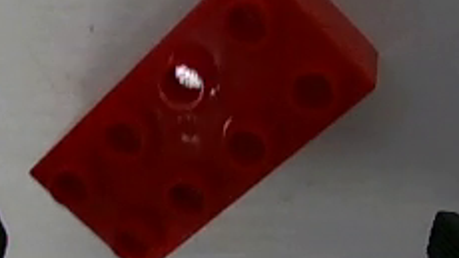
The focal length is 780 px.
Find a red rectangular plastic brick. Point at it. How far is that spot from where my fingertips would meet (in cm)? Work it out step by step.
Where the fingertips would meet: at (211, 222), depth ~ 14.9 cm
Red rectangular plastic brick: at (206, 109), depth ~ 13.8 cm
Forward = object depth - fingertip depth = 13.8 - 14.9 = -1.1 cm
Right of the fingertips ~ -0.1 cm
Down from the fingertips ~ -2.1 cm
Distance = sqrt(forward**2 + right**2 + down**2) = sqrt((-1.1)**2 + (-0.1)**2 + (-2.1)**2) = 2.4 cm
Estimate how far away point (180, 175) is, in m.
0.14
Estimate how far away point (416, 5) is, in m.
0.14
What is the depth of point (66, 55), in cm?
16.3
